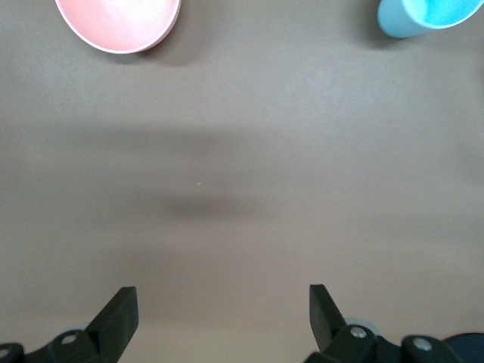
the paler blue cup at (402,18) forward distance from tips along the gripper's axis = 14.0 cm
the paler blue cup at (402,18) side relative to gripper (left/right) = Right
